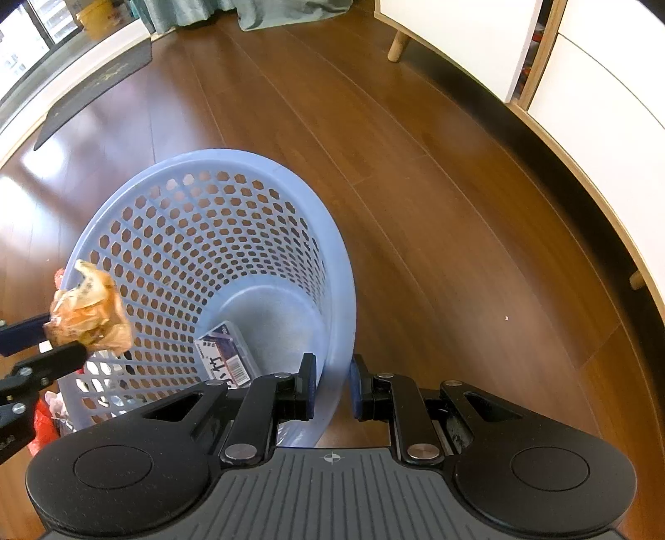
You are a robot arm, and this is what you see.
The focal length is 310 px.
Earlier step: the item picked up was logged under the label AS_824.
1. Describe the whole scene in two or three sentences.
A light blue perforated plastic basket sits on a glossy brown wood floor, with a small package inside it and a crumpled orange, translucent wrapper near its left rim. Black gripper jaws reach in from the bottom, and part of another black device shows at the left edge. A white cabinet with wooden trim and legs stands at the upper right, and a grey-green curtain hangs near a window at the upper left.
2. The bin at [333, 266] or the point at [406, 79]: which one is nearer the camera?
The bin at [333, 266].
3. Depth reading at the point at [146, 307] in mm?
~215 millimeters.
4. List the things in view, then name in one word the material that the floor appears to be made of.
Wood
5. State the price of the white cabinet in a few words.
Can't tell from the photo.
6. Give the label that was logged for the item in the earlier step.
The item was logged under the label AS_824.
